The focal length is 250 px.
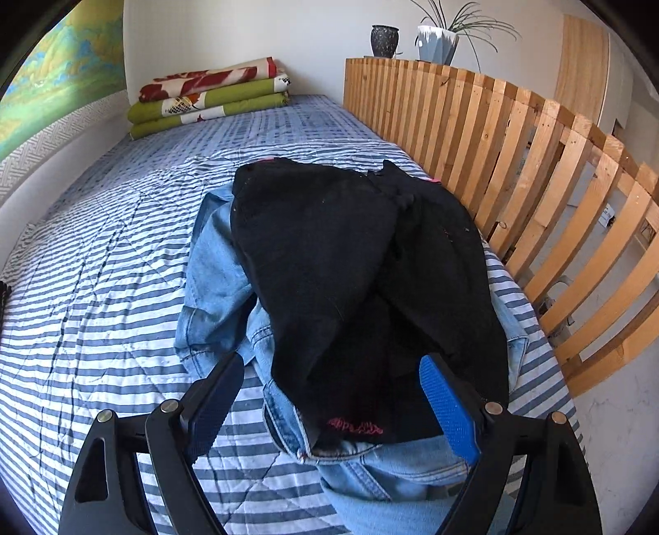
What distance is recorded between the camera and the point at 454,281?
248mm

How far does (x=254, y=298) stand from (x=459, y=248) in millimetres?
262

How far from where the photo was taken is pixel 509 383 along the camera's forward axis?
0.198 meters

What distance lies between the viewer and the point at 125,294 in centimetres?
26.3

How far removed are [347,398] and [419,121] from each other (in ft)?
2.033

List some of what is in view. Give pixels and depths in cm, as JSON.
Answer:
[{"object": "wooden slatted rail", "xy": [495, 143], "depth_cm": 30.4}]

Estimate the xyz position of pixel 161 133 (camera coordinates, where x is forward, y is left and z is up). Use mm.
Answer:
(869, 821, 737)

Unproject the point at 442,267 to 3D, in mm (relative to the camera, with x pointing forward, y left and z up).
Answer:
(259, -123, 20)

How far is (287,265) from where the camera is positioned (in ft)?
0.671

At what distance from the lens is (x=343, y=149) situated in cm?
53.5

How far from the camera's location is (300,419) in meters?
0.131

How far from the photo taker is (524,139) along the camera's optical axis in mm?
246

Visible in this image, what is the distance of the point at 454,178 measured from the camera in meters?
0.434

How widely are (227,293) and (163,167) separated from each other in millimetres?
598

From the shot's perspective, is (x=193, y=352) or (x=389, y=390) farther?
(x=193, y=352)

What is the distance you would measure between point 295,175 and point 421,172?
0.297 metres

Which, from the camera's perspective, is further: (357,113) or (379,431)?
(357,113)

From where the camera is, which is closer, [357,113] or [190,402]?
[190,402]
